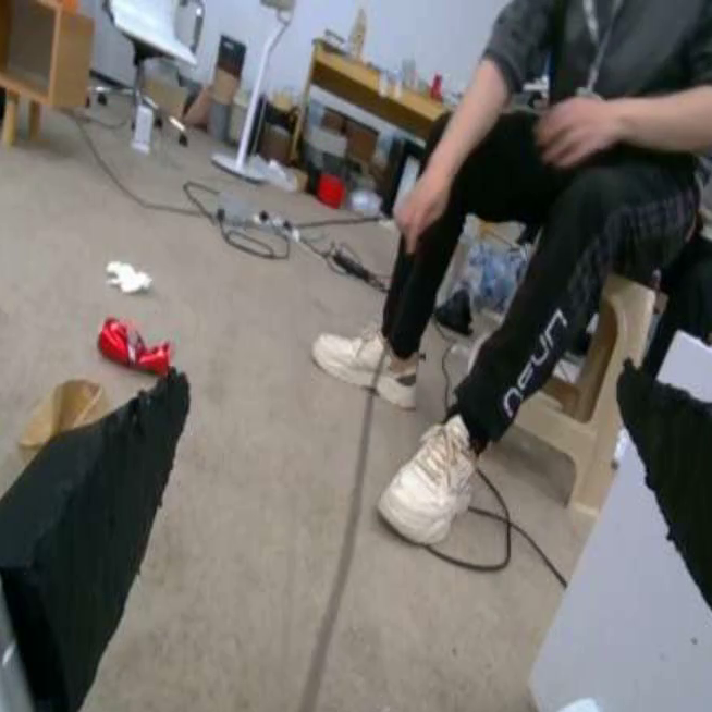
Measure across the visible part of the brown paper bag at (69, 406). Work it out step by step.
Real size ≈ 11.8 cm
Edges: (22, 434), (101, 389)
Apparent size = sqrt((101 - 22)^2 + (434 - 389)^2) = 91 px
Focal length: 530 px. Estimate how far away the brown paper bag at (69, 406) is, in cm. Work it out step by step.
Distance = focal length * real size / apparent size = 530 * 11.8 / 91 = 68.7 cm
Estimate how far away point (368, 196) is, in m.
3.882
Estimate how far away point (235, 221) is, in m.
2.143
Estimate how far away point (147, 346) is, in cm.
107.6
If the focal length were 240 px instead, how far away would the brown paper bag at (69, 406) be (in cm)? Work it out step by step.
Distance = focal length * real size / apparent size = 240 * 11.8 / 91 = 31.1 cm
